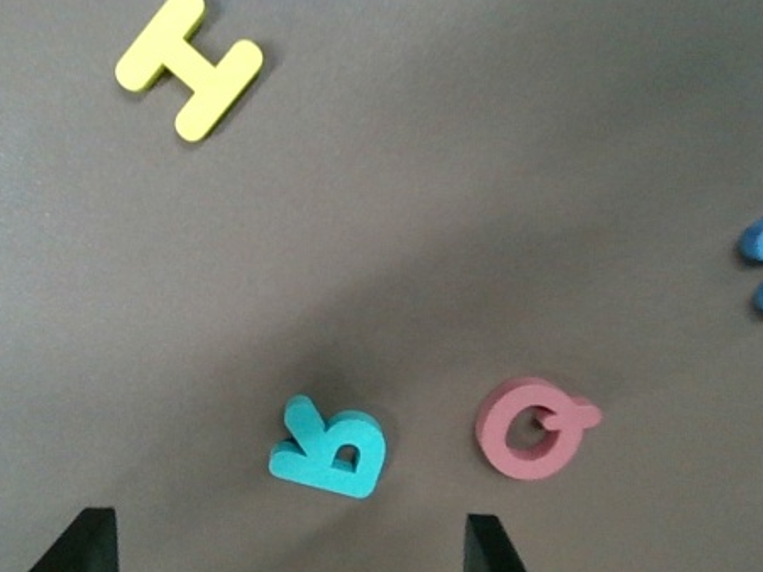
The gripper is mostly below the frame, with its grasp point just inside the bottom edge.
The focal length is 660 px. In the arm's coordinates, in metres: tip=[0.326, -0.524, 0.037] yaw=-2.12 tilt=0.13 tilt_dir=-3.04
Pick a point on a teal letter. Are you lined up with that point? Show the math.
Teal letter: at (332, 449)
Going straight down, the gripper lands at: (288, 479)
Gap right in the image ≈ 0.014 m
Gap up in the image ≈ 0.010 m
Image right, in the arm's axes = (cos(yaw), sin(yaw)) = (cos(-2.12), sin(-2.12)) = (-0.522, -0.853)
Image up, in the arm's axes = (-sin(yaw), cos(yaw)) = (0.853, -0.522)
Move = gap right * image right + gap up * image up = 0.014 * (-0.522, -0.853) + 0.010 * (0.853, -0.522) = (0.001, -0.017) m
Target = tip + move = (0.326, -0.524) + (0.001, -0.017) = (0.327, -0.541) m
Length of the move = sqrt(0.001^2 + (-0.017)^2) = 0.017 m
Lined up (within 0.02 m)? 0.017 < 0.02, so yes
